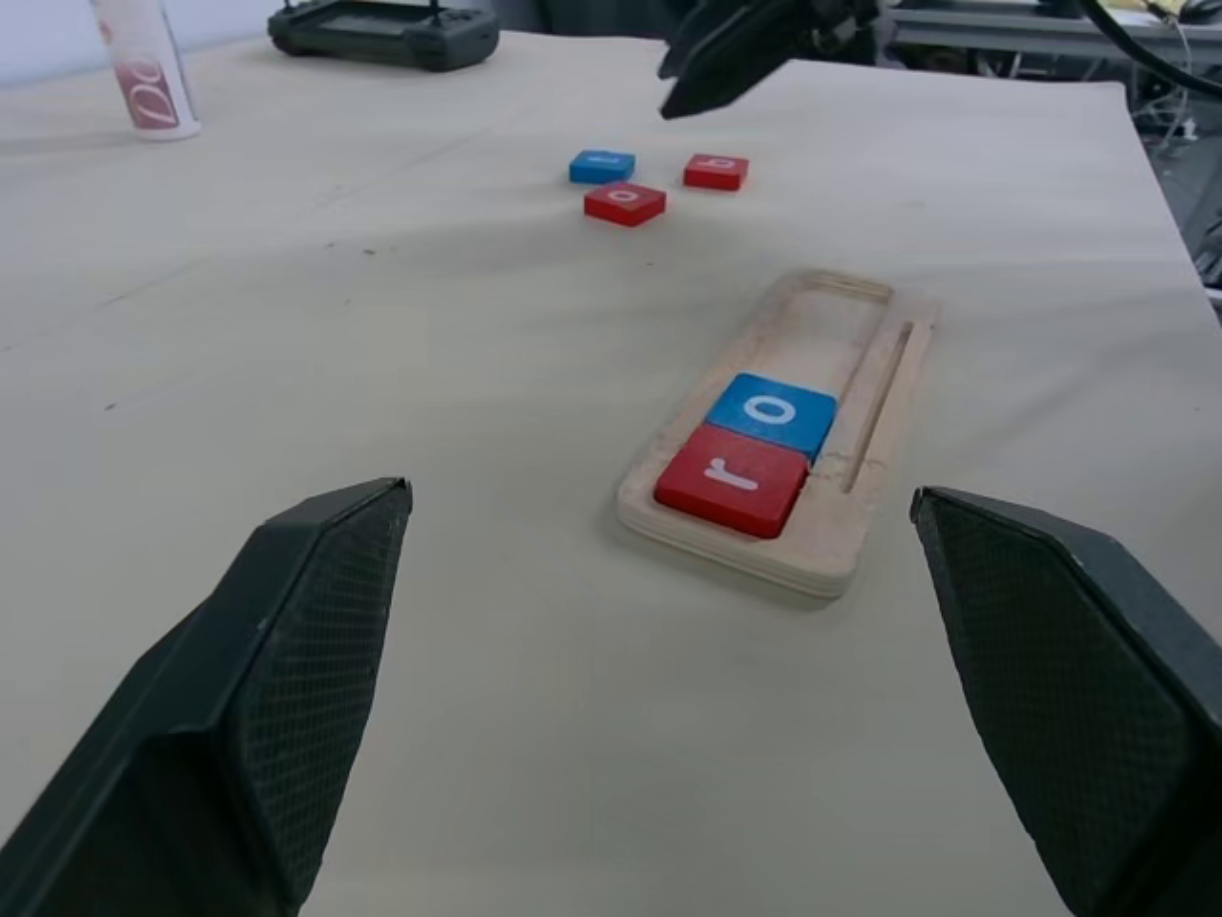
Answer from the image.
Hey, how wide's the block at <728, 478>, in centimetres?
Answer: 3.3 centimetres
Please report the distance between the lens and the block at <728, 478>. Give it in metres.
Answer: 0.196 metres
